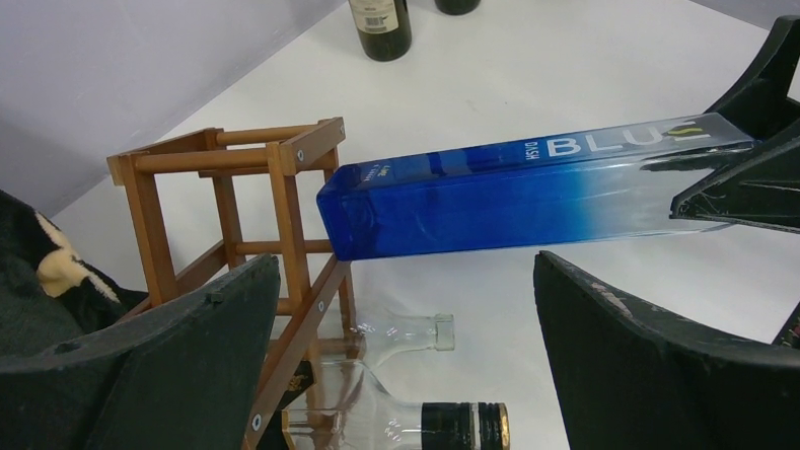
1. To move the blue bottle at pixel (578, 186) toward the middle of the image, do I slide it left or right?
A) right B) left
B) left
2. Looking at a transparency of this image from its reverse side, is the blue bottle at pixel (578, 186) to the right or left?
A) right B) left
B) left
